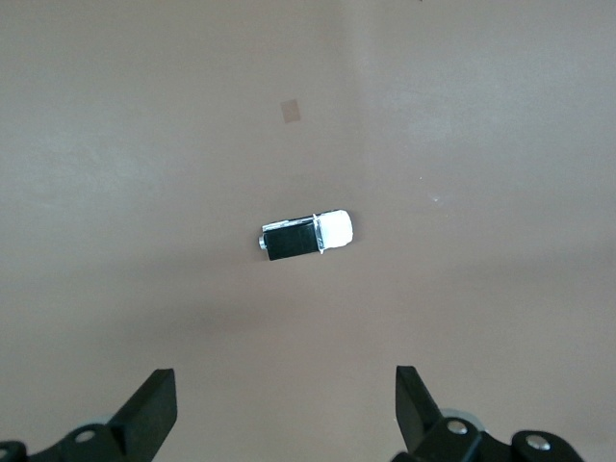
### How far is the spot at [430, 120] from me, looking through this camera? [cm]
52.8

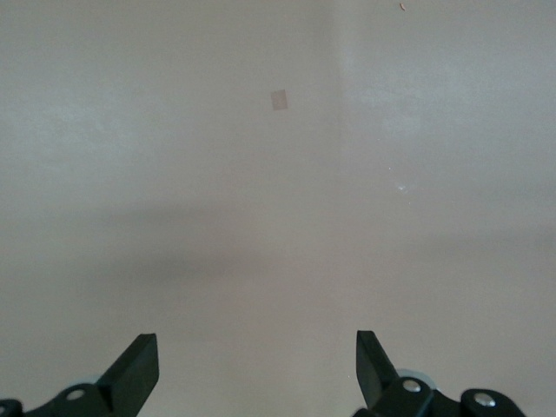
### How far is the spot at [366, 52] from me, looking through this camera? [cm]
51.7

